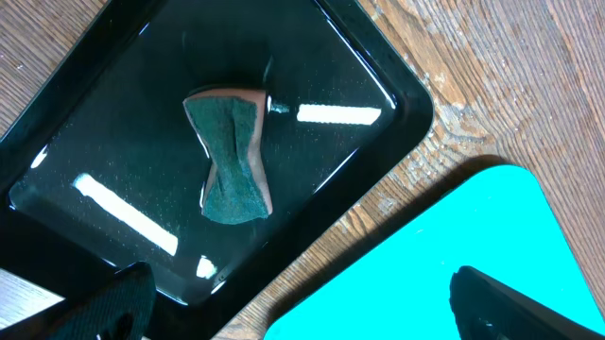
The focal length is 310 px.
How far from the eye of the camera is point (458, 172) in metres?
0.272

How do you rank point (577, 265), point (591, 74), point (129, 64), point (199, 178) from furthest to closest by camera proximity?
1. point (577, 265)
2. point (591, 74)
3. point (199, 178)
4. point (129, 64)

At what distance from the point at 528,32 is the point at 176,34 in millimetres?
262

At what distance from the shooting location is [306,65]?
0.217 metres

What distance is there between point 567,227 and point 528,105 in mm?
153

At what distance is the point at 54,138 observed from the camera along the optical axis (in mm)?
205

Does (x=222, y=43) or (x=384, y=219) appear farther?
(x=384, y=219)

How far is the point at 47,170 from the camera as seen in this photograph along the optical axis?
213 millimetres

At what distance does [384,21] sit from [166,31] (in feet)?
0.485

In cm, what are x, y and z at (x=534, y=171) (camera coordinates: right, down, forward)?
(21.7, 0.0, 28.5)

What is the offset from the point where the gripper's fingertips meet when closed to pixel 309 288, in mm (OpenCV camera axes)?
(6, 78, 196)

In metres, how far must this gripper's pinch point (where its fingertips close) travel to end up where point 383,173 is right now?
0.137

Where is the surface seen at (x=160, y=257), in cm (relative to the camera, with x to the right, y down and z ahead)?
(-11.9, 7.1, 25.2)

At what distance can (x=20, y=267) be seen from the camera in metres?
0.199

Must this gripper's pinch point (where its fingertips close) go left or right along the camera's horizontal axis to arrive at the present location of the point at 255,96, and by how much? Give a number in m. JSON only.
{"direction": "left", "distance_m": 0.030}

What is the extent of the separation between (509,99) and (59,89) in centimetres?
32.3

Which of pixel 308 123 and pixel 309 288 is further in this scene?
pixel 309 288

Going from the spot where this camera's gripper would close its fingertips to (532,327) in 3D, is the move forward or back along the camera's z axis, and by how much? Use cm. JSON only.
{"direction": "back", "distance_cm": 3.2}

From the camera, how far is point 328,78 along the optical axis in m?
0.222

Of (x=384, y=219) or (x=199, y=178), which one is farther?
(x=384, y=219)

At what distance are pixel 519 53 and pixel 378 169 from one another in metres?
0.151

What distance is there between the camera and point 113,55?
19.3 centimetres

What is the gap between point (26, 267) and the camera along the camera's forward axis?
202mm

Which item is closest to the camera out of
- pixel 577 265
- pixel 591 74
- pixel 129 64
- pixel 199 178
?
pixel 129 64

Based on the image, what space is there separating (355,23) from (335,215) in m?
0.131

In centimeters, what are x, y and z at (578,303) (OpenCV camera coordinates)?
(31.6, 15.3, 35.1)

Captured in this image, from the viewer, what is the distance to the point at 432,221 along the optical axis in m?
0.284
